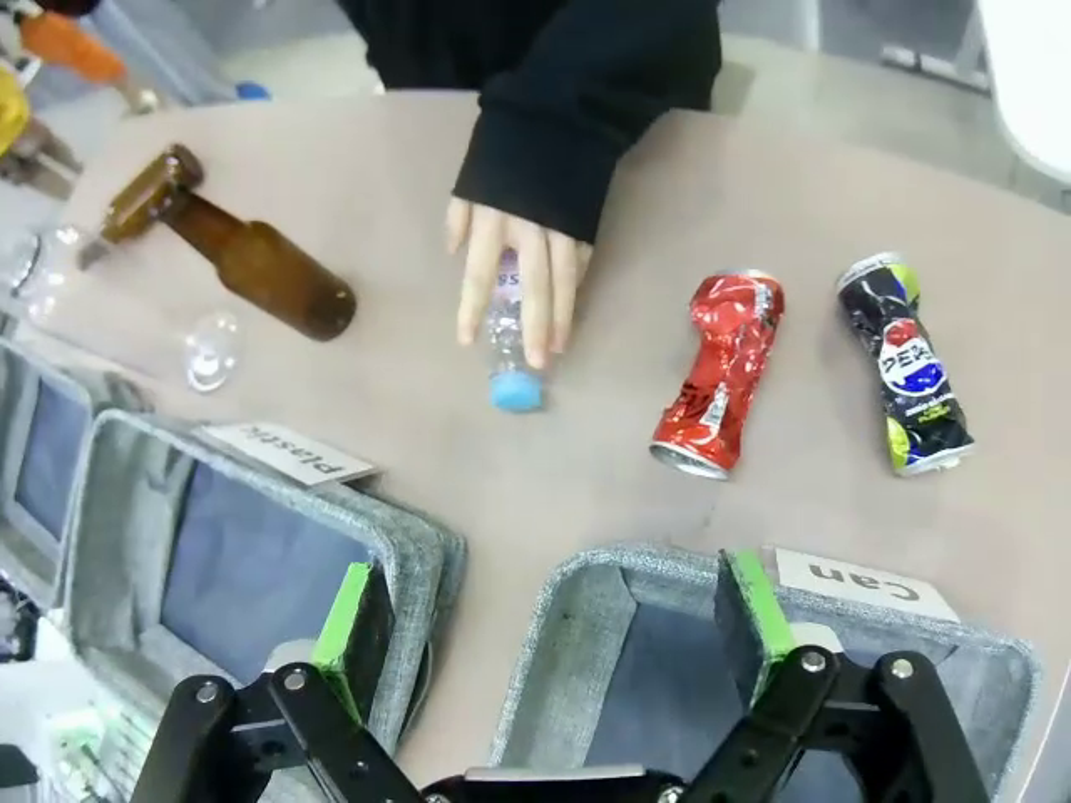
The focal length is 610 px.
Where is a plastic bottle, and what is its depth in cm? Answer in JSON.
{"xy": [507, 352], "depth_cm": 41.1}
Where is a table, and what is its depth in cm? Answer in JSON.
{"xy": [789, 184], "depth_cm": 39.5}
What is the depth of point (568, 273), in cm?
36.3
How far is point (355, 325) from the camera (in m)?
0.46
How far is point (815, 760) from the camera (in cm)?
30.4
